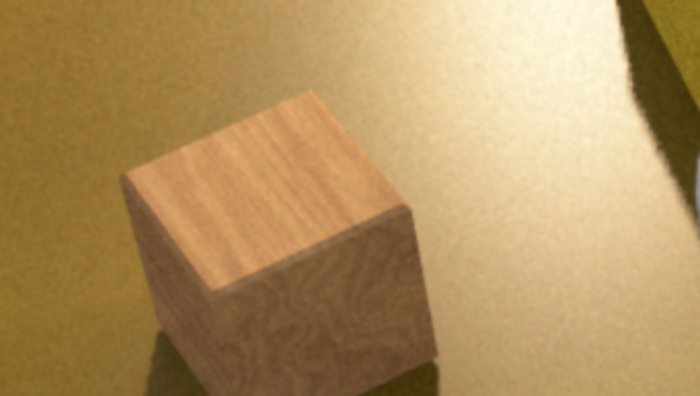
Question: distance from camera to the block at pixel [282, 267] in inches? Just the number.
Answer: 17.7

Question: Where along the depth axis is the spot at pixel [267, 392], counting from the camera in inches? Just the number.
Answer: 18.3

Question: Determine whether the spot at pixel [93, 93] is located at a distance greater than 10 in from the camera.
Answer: yep

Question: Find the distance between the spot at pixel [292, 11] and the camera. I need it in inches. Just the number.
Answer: 21.7

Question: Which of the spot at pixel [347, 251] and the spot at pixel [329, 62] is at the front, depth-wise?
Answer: spot at pixel [347, 251]

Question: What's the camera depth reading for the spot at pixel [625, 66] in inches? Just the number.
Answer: 20.7

